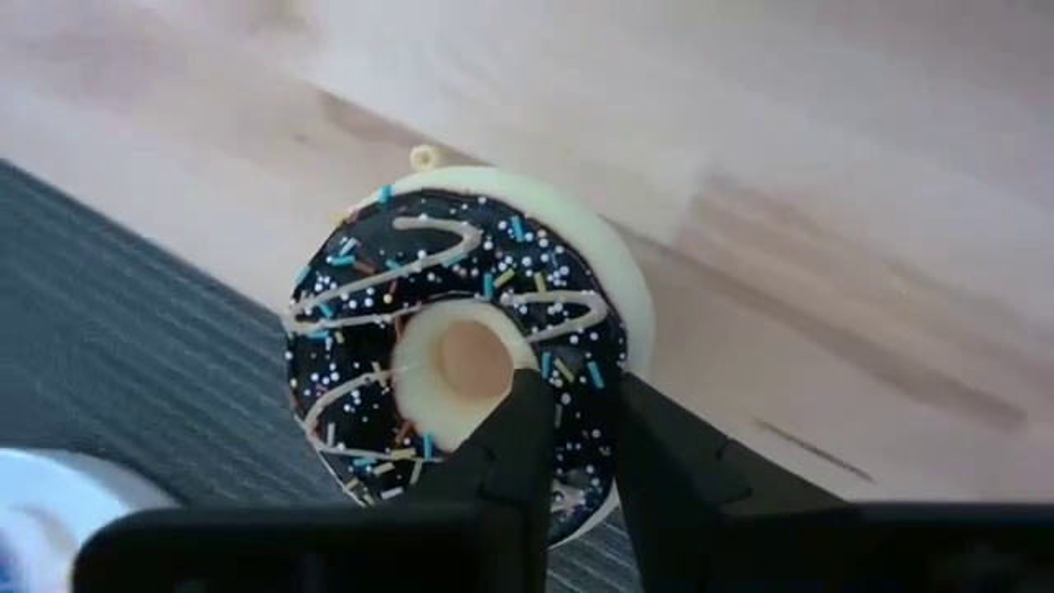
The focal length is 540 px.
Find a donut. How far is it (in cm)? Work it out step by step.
Pixel: (470, 280)
Edge pixels: (290, 308), (619, 376)
Size in the image = sqrt((619 - 290)^2 + (376 - 308)^2) = 336 px
True size ≈ 7.2 cm
Depth = focal length * true size / size in the image = 540 * 7.2 / 336 = 11.6 cm
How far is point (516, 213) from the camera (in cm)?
10.8
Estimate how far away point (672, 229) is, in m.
0.141
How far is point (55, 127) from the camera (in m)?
0.190
